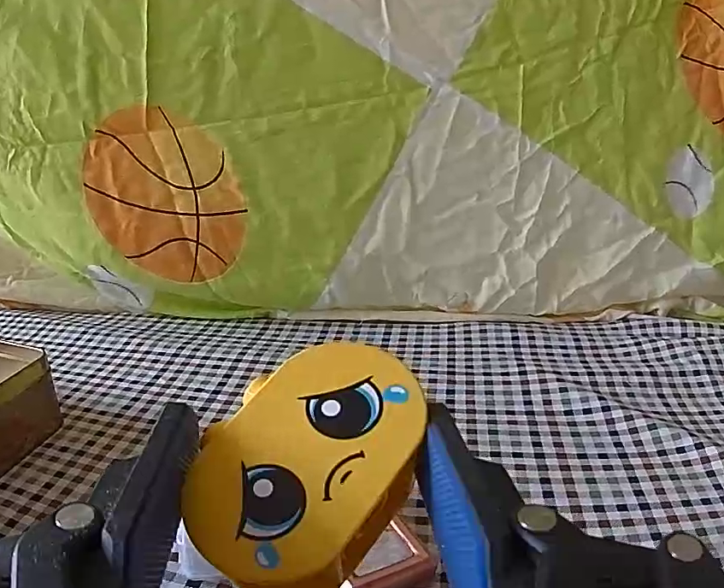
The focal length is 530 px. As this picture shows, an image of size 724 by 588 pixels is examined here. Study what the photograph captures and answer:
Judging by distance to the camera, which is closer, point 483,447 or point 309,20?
point 483,447

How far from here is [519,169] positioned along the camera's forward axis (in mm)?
420

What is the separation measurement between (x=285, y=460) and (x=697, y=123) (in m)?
0.484

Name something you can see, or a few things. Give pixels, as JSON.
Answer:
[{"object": "gold tin", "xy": [21, 367]}]

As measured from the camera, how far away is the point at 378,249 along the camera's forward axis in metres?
0.442

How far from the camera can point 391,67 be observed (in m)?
0.395

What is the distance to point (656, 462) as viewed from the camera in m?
0.270

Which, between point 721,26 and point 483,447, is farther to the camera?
point 721,26

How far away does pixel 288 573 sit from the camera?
91mm

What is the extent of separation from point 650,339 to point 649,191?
0.435ft

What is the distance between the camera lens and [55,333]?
1.464ft

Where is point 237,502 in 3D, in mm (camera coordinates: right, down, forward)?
(-25, 43, 99)

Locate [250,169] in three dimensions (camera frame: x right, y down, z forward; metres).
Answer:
(-0.091, -0.103, 0.419)

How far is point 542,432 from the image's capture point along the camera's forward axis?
1.025 feet

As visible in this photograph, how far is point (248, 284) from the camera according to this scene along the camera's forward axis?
0.453m

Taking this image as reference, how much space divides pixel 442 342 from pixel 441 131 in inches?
6.84

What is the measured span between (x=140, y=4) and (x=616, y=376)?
0.490m
